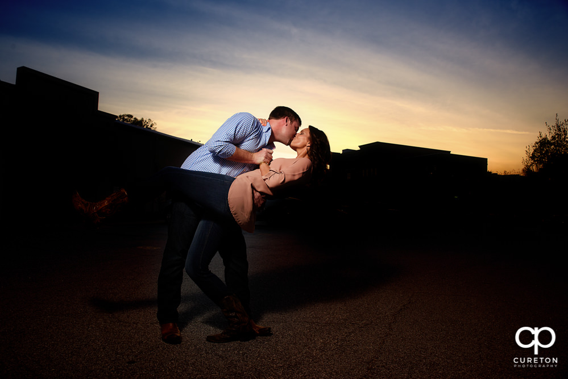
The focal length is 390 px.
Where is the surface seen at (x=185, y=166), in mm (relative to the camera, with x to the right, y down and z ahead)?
(-712, -168, 2805)

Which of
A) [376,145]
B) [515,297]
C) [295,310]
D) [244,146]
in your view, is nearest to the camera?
[244,146]

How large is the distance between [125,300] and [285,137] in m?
2.56

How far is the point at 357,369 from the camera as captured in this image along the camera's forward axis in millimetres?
2502

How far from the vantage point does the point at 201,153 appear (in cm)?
279

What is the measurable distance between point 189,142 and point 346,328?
81.9 ft

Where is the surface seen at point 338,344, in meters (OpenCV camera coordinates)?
(0.42, 1.18, 2.99)

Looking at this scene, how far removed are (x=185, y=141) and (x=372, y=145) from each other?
2789 cm

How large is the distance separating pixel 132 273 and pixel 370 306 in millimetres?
3357

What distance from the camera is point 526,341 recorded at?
3.15 m

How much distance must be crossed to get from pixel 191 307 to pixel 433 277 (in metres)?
3.89

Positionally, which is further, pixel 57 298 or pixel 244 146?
pixel 57 298

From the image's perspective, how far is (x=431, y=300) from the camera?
178 inches

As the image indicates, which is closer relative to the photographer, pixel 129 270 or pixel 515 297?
pixel 515 297

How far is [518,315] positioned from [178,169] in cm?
367

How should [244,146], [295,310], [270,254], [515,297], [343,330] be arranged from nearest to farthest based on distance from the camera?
[244,146]
[343,330]
[295,310]
[515,297]
[270,254]

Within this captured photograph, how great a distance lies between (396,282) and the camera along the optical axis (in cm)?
555

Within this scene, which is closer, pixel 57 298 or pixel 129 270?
pixel 57 298

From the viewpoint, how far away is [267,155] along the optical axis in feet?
8.93

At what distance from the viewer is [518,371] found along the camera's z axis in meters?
2.56

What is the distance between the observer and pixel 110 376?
7.42 ft

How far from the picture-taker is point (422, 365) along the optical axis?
2.60 meters

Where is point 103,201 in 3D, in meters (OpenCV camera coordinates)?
(-1.23, 0.08, 2.66)
